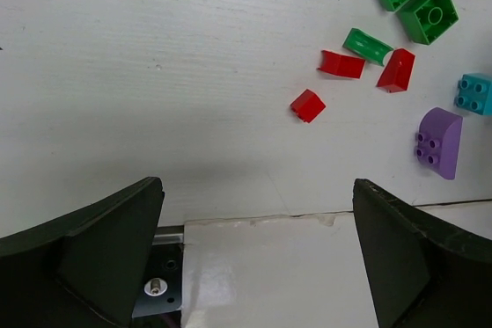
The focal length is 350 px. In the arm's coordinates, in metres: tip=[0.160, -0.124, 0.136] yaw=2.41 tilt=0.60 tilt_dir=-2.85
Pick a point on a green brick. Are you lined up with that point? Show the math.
Green brick: pixel (429, 13)
Spot straight below the gripper: (206, 108)
Error right in the picture: about 0.177 m
Error up in the picture: about 0.066 m
Picture right, in the arm's axes = (cos(yaw), sin(yaw)) = (cos(2.41), sin(2.41)) = (-0.744, 0.668)
Picture up, in the arm's axes = (-sin(yaw), cos(yaw)) = (-0.668, -0.744)
Move = error right * picture right + error up * picture up = 0.177 * (-0.744, 0.668) + 0.066 * (-0.668, -0.744) = (-0.176, 0.069) m
Target = tip + move = (0.160, -0.124) + (-0.176, 0.069) = (-0.016, -0.055) m
Distance to move = sqrt((-0.176)^2 + 0.069^2) = 0.189 m
Lined up (within 0.02 m)? 0.189 >= 0.02, so no
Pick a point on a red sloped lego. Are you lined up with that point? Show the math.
Red sloped lego: pixel (394, 79)
Spot straight below the gripper: (206, 108)
Error right in the picture: about 0.152 m
Error up in the picture: about 0.016 m
Picture right, in the arm's axes = (cos(yaw), sin(yaw)) = (cos(2.41), sin(2.41)) = (-0.744, 0.668)
Picture up, in the arm's axes = (-sin(yaw), cos(yaw)) = (-0.668, -0.744)
Move = error right * picture right + error up * picture up = 0.152 * (-0.744, 0.668) + 0.016 * (-0.668, -0.744) = (-0.124, 0.090) m
Target = tip + move = (0.160, -0.124) + (-0.124, 0.090) = (0.036, -0.034) m
Distance to move = sqrt((-0.124)^2 + 0.090^2) = 0.153 m
Lined up (within 0.02 m)? 0.153 >= 0.02, so no
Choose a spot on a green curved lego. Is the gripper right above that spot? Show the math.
Green curved lego: pixel (359, 42)
Spot straight below the gripper: (206, 108)
Error right in the picture: about 0.121 m
Error up in the picture: about 0.045 m
Picture right, in the arm's axes = (cos(yaw), sin(yaw)) = (cos(2.41), sin(2.41)) = (-0.744, 0.668)
Picture up, in the arm's axes = (-sin(yaw), cos(yaw)) = (-0.668, -0.744)
Move = error right * picture right + error up * picture up = 0.121 * (-0.744, 0.668) + 0.045 * (-0.668, -0.744) = (-0.120, 0.047) m
Target = tip + move = (0.160, -0.124) + (-0.120, 0.047) = (0.040, -0.077) m
Distance to move = sqrt((-0.120)^2 + 0.047^2) = 0.129 m
Lined up (within 0.02 m)? 0.129 >= 0.02, so no
